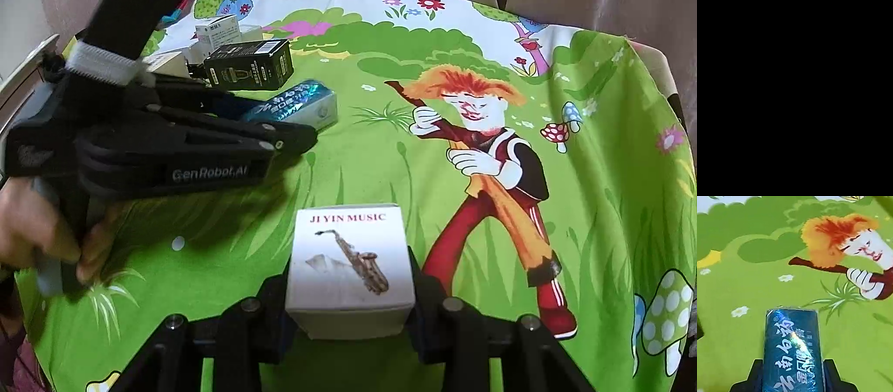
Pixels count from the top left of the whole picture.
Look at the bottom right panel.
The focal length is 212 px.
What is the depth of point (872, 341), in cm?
13.9
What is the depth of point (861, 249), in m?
0.207
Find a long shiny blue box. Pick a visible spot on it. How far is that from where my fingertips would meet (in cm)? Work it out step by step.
Where the fingertips would meet: at (791, 364), depth ≈ 13.1 cm
Long shiny blue box: at (792, 367), depth ≈ 10.0 cm
Ahead = object depth − fingertip depth = 10.0 − 13.1 = -3.1 cm
Right of the fingertips ≈ 0.0 cm
Down from the fingertips ≈ -0.7 cm
Distance = √(ahead² + right² + down²) = √((-3.1)² + 0.0² + (-0.7)²) = 3.2 cm
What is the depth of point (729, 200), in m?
0.276
